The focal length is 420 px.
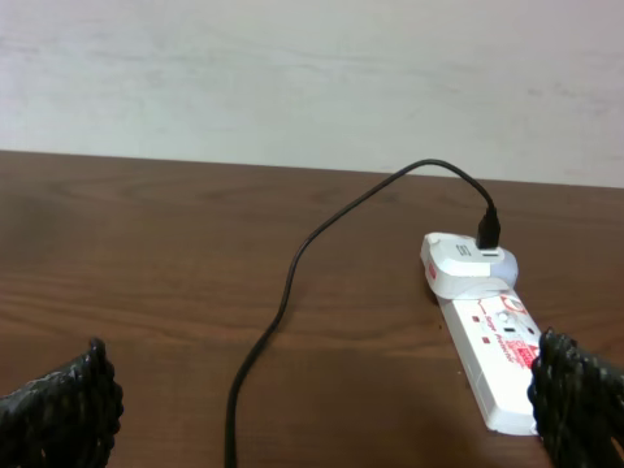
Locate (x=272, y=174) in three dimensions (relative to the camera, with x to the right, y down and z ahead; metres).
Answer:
(-0.055, -0.082, 0.587)

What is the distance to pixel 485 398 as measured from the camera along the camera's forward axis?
27.0 cm

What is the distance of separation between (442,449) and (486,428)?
3.5 cm

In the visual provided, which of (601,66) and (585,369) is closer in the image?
(585,369)

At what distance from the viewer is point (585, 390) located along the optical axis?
2.94 inches

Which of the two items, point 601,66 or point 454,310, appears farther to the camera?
point 601,66

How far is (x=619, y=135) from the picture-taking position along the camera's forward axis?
0.585m

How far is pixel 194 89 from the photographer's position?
1.855 ft

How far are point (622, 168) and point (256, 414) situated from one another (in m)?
0.634

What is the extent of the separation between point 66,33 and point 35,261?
0.319 metres

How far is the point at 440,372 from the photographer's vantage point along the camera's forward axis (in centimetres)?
30.4

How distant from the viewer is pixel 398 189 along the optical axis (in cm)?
56.7

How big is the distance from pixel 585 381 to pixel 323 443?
208 mm

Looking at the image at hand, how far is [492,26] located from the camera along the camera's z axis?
0.517 meters

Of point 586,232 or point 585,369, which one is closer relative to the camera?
point 585,369

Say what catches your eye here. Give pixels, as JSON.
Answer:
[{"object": "cable", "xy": [281, 312]}]

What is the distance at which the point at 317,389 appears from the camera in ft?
0.943

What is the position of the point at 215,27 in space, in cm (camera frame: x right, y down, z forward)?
(-12.1, -25.8, 52.6)
